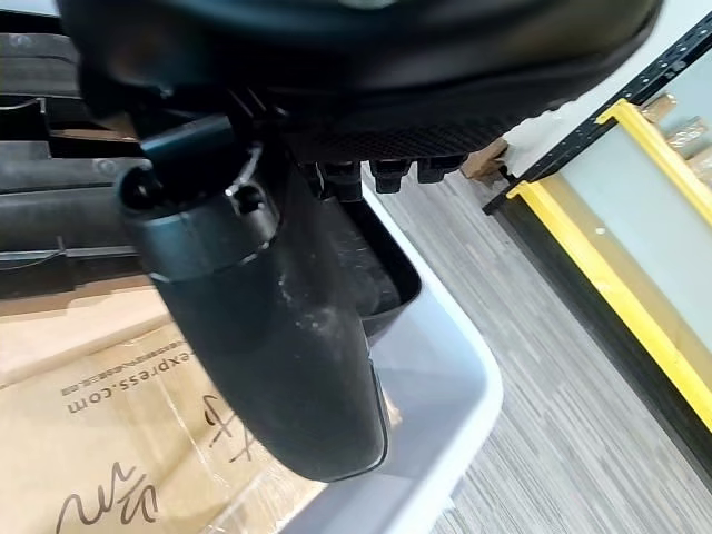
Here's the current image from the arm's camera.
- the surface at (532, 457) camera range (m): 0.866
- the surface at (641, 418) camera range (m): 1.182
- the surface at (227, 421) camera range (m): 0.213
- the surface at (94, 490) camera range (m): 0.170
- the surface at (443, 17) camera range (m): 0.042
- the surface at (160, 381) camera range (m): 0.212
